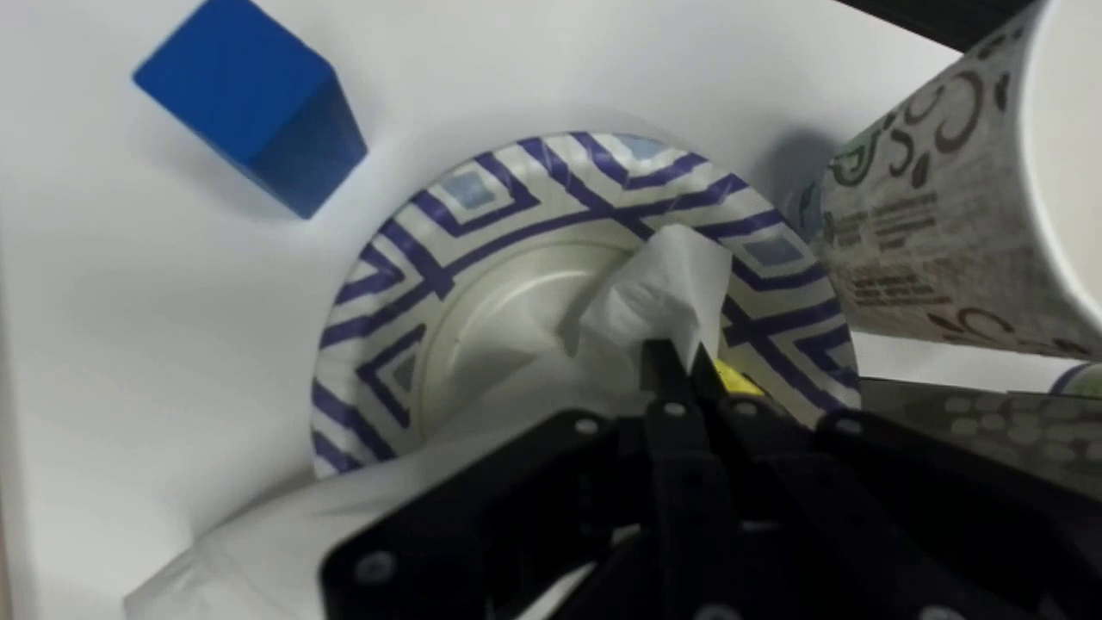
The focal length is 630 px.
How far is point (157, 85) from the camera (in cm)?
13.6
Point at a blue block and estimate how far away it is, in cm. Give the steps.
Pixel: (250, 96)
Edge pixels: (217, 152), (307, 46)
Size in pixels = √((307 - 217)² + (152 - 46)²) = 139 px
True size ≈ 3.2 cm
Depth = focal length × true size / size in pixels = 630 × 3.2 / 139 = 14.5 cm
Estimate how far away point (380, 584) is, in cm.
8.3
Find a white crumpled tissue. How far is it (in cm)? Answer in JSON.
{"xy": [650, 296], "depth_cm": 17.3}
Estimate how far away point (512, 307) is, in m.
0.206
